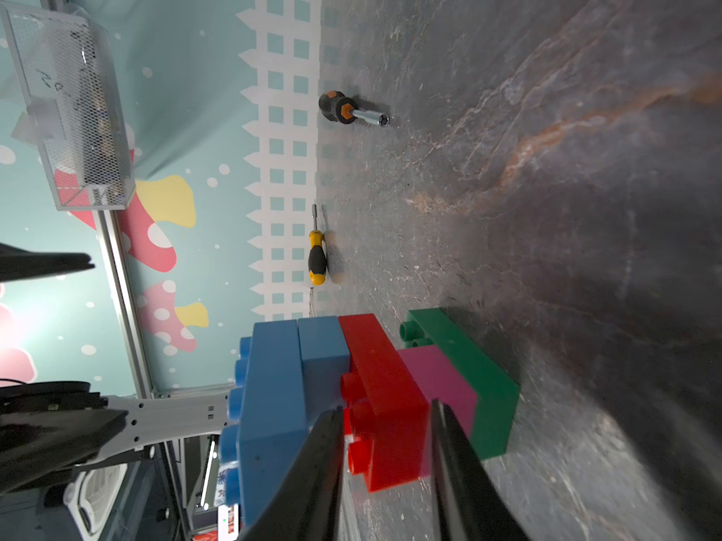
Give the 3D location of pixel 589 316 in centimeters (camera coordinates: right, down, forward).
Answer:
(6.7, 1.3, 8.5)

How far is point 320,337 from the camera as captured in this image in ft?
0.440

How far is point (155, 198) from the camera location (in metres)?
0.680

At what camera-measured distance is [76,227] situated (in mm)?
664

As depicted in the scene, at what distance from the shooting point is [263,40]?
604 mm

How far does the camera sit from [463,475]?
0.218ft

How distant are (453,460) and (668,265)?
0.217 feet

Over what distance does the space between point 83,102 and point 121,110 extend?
99mm

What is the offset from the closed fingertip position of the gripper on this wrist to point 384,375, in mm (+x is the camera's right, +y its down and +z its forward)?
(1, -13, 13)

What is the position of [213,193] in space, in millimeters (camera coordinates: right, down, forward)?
(-325, -161, 698)

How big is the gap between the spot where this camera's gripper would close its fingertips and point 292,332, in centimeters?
6.1

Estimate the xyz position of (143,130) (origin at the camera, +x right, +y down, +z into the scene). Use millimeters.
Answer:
(-429, -260, 627)

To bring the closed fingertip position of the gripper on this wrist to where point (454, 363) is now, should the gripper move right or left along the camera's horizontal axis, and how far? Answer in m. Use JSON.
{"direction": "right", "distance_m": 0.032}

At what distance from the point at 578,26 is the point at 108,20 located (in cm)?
77.1

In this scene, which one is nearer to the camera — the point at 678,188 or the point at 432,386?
the point at 678,188

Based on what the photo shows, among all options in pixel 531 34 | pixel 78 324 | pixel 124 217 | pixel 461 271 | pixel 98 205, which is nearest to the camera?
pixel 531 34

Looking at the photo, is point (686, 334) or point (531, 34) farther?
point (531, 34)

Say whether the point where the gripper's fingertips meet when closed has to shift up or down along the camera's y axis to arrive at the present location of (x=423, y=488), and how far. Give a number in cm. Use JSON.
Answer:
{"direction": "down", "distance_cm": 8.4}

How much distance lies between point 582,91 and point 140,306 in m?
0.915

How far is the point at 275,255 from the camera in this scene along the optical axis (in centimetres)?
78.9

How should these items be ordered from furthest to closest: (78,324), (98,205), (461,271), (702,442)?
1. (78,324)
2. (98,205)
3. (461,271)
4. (702,442)

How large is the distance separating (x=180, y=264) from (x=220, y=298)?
0.392 ft

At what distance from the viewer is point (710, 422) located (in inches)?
2.36

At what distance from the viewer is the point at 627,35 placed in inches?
2.83

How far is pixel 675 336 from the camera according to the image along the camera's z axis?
2.56 inches

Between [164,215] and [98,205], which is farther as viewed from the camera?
[164,215]

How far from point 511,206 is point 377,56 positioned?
220 mm
